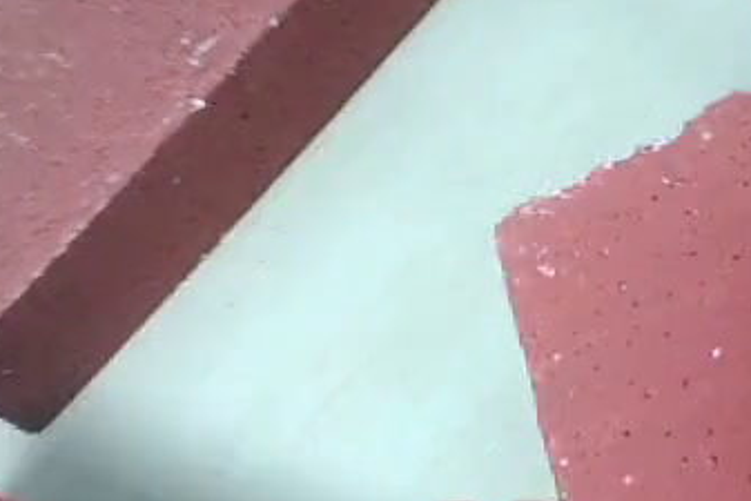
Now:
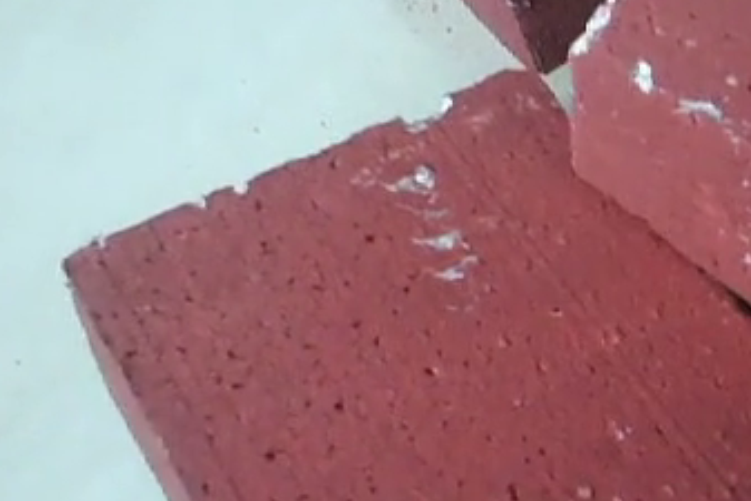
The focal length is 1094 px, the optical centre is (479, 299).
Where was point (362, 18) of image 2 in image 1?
out of view
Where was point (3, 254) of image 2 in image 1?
out of view
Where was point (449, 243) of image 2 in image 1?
out of view
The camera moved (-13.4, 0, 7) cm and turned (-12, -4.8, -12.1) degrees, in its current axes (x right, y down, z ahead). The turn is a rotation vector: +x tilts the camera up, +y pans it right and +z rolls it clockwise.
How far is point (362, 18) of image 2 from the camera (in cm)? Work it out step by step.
Same point in image 1: out of view, so can't triangulate
Estimated depth ≈ 32.9 cm
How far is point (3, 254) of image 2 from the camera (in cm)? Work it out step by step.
Same point in image 1: out of view, so can't triangulate
Estimated depth ≈ 33.2 cm
